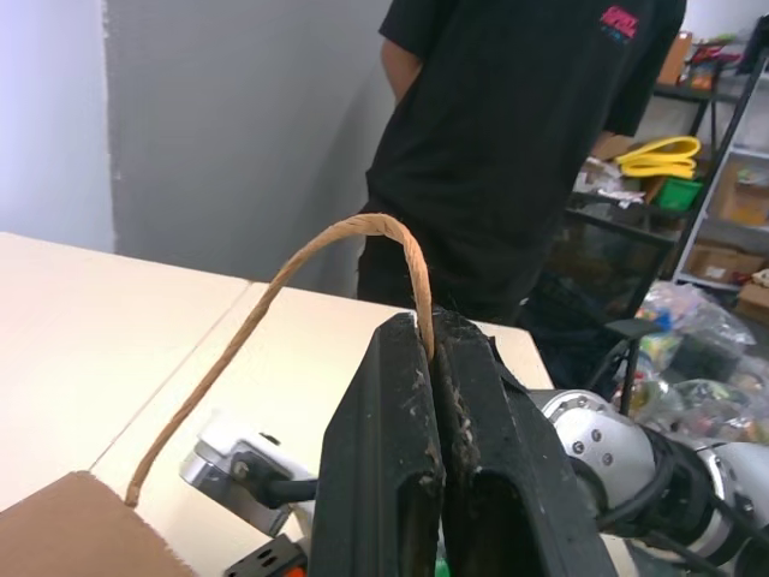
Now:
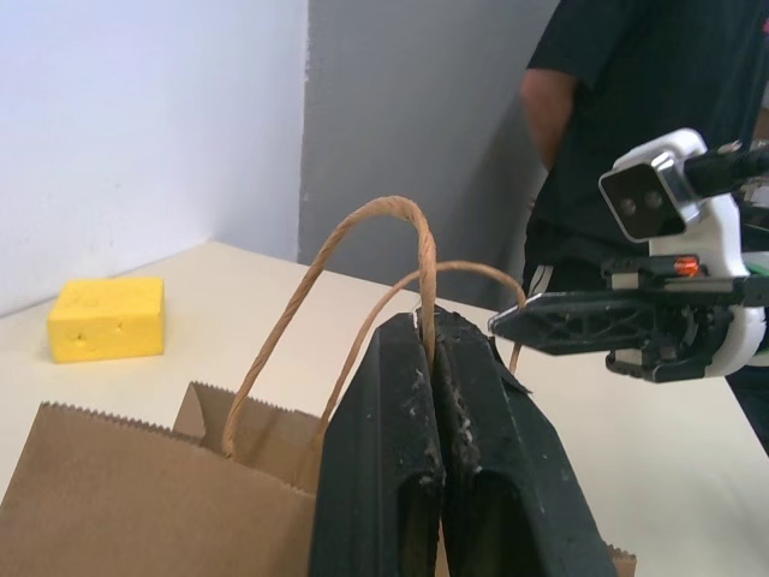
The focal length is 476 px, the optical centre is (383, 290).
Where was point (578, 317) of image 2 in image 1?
moved
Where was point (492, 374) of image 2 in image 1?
on the gripper
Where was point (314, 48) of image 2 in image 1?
[112, 0]
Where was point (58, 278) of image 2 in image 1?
out of view
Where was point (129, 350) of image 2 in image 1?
out of view
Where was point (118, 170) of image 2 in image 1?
out of view
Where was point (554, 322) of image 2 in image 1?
moved
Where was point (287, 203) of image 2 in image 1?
[93, 182]
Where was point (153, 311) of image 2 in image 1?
out of view
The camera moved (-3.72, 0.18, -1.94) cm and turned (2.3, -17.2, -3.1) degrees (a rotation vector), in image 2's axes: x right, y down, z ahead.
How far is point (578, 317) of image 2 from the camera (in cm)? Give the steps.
In image 1: it moved, so can't triangulate
Depth by eye ≈ 21.3 cm
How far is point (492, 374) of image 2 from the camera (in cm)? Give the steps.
In image 1: it moves with the camera, so can't triangulate
Depth by eye ≈ 6.9 cm
